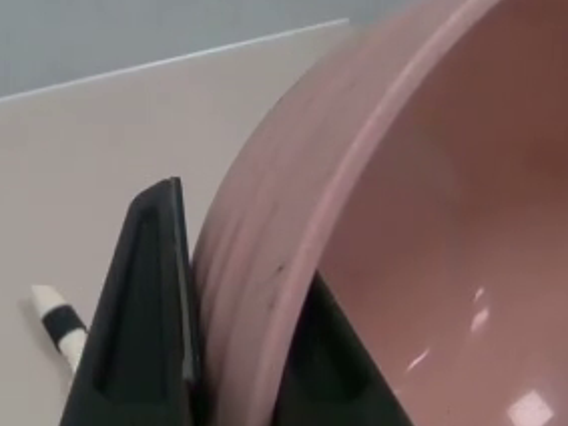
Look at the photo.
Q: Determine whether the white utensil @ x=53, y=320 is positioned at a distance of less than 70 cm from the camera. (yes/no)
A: Yes.
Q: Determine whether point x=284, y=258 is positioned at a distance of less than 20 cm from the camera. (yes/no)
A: Yes.
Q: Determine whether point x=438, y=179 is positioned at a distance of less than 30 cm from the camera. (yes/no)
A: Yes.
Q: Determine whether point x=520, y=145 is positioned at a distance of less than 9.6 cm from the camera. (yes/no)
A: No.
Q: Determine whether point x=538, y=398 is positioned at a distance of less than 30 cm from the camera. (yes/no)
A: Yes.
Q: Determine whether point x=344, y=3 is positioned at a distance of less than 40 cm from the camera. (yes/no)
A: No.
